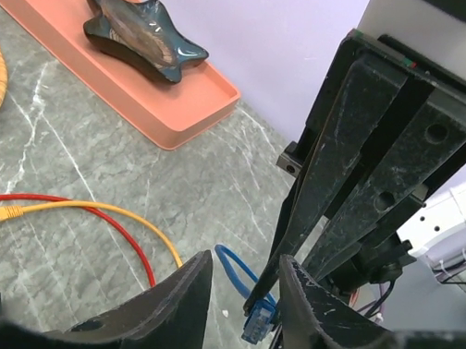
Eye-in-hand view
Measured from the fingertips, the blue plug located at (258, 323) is 0.03 m away.
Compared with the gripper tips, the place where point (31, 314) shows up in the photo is lower.
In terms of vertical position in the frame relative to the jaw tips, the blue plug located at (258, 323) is further down.
